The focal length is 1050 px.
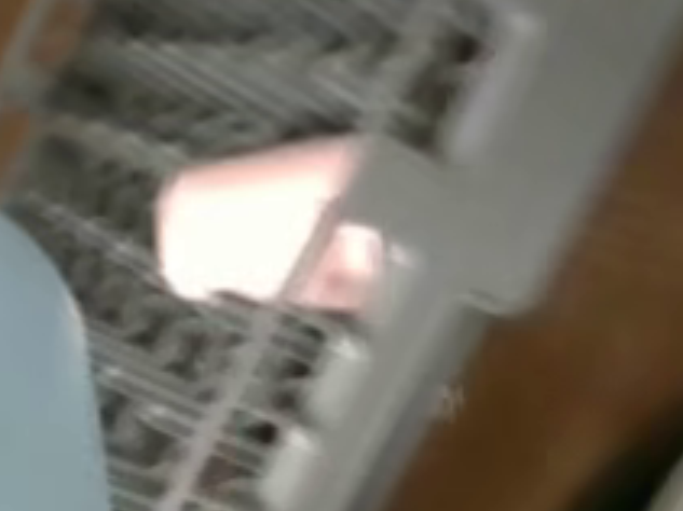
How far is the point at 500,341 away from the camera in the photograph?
0.445 metres

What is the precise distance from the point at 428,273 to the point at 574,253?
2.43 inches

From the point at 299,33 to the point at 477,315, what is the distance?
192mm

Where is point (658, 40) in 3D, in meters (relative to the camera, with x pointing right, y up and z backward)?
(0.118, 0.082, -0.444)

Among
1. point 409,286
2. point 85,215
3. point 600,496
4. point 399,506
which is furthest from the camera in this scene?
point 85,215

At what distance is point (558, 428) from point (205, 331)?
0.229 meters

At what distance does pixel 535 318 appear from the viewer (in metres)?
0.438

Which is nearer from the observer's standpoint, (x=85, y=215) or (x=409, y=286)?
(x=409, y=286)

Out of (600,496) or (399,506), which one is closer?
(600,496)

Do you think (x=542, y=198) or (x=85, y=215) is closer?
(x=542, y=198)

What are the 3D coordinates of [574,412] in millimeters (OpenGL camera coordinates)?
(82, -58, -405)

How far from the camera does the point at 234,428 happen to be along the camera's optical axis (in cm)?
39.6

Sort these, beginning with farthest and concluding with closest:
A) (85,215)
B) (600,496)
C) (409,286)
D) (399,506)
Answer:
(85,215) > (399,506) > (409,286) > (600,496)

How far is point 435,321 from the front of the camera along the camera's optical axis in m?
0.420

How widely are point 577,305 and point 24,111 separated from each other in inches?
19.03

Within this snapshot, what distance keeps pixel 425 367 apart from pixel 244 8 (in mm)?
250

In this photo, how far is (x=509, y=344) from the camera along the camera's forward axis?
44.1 cm

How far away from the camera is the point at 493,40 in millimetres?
416

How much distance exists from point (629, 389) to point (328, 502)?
0.117 metres

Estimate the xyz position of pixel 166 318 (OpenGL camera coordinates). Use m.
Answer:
(-0.103, -0.037, -0.609)

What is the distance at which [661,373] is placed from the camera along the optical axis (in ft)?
1.271

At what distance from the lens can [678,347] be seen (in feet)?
1.269

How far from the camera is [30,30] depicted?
79.1cm
